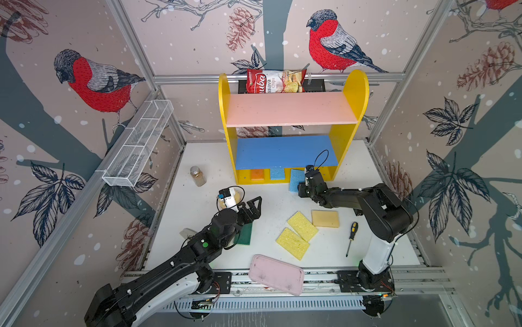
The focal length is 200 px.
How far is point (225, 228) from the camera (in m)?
0.57
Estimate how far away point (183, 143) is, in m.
1.26
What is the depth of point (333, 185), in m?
1.05
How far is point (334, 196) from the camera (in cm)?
68.0
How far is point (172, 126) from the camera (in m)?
1.16
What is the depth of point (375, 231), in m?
0.52
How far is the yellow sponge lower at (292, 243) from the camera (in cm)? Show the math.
Physical size ≈ 12.9 cm
Edges: (280, 233), (305, 253)
Size in the image = √((305 − 280)² + (253 − 233)²) = 32 px
Depth = focal length × physical size / size in the image = 200 × 12.9 / 32 = 80.6 cm
